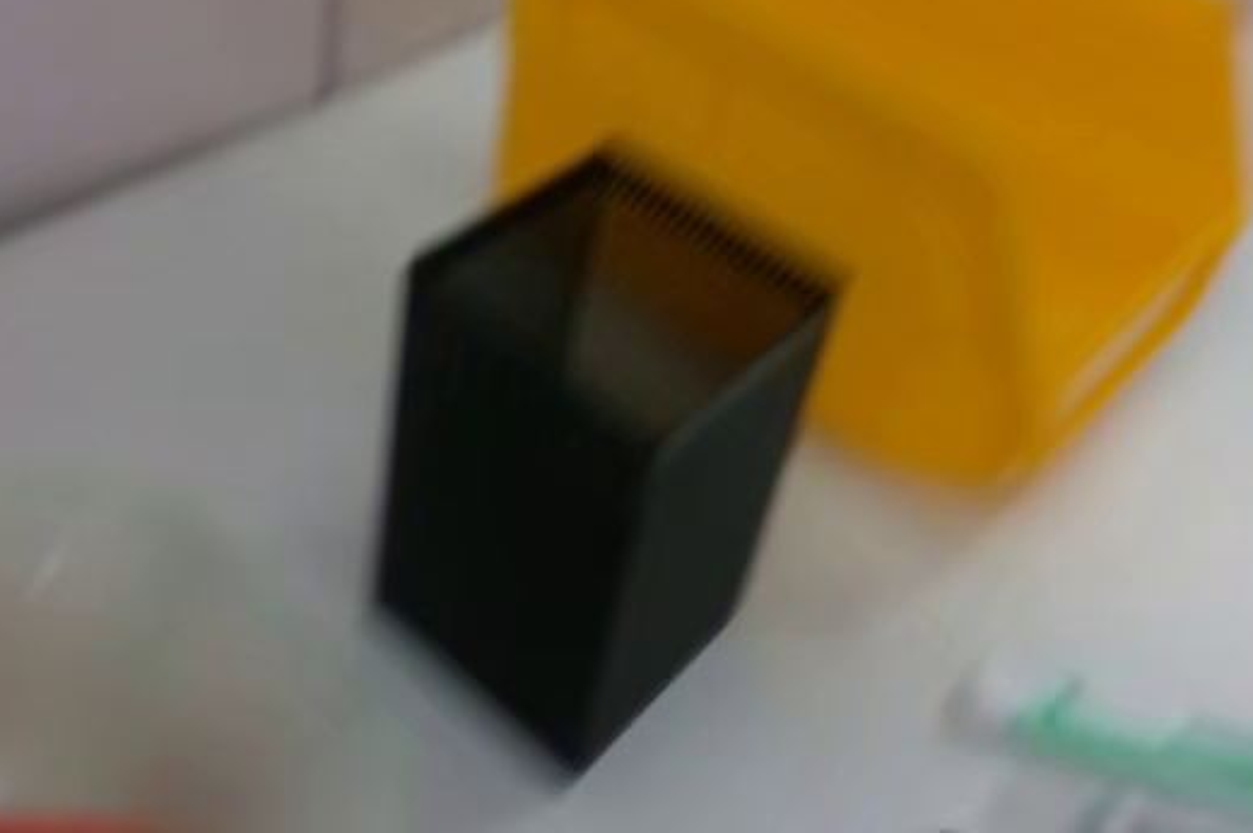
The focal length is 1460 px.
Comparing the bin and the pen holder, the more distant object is the bin.
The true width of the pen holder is 9.7 cm.
